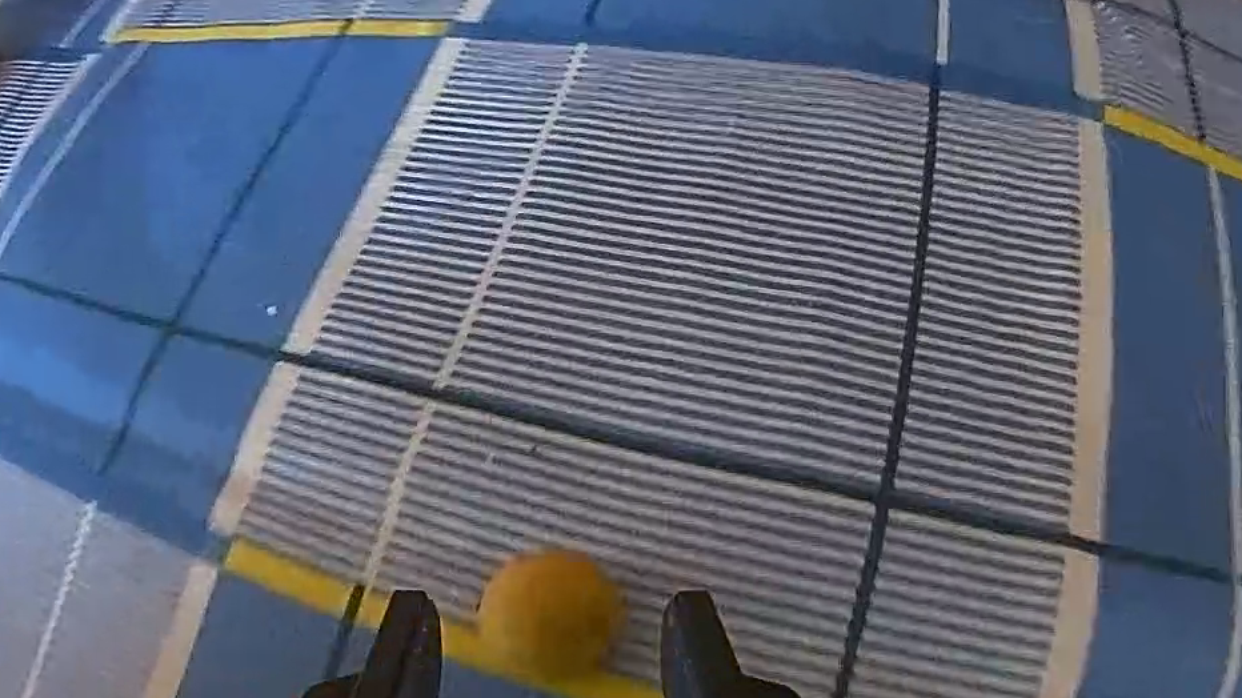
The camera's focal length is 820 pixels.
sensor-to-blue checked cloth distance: 5 inches
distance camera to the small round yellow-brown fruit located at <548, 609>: 5 inches
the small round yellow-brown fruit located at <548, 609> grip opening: 1 inch
